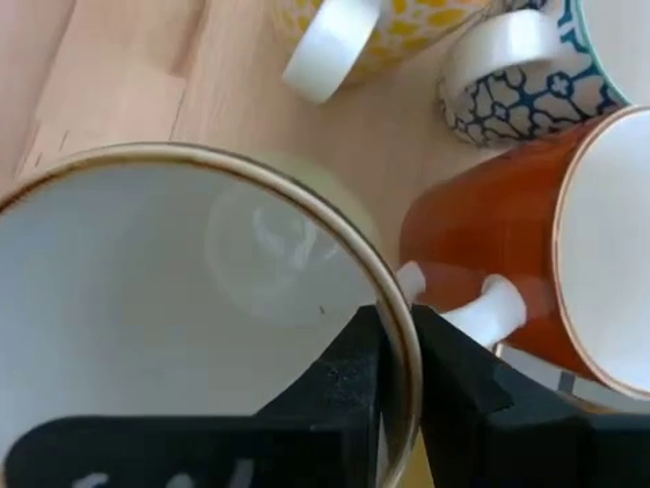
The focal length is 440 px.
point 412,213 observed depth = 0.222 m
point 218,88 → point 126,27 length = 0.181 m
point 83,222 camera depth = 0.119 m
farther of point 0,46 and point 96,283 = Point 0,46
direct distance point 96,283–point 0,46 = 0.280 m
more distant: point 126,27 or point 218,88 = Point 126,27
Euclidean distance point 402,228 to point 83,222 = 0.151 m
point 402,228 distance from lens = 0.228 m
